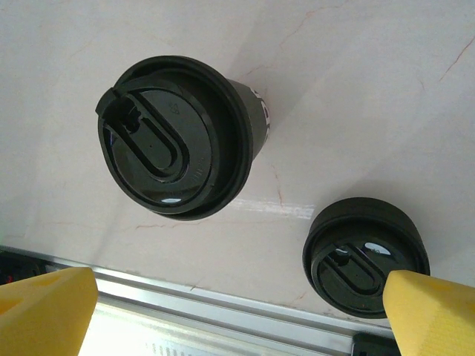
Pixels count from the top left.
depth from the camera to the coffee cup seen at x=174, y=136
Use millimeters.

140 millimeters

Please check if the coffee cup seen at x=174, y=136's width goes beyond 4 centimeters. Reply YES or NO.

YES

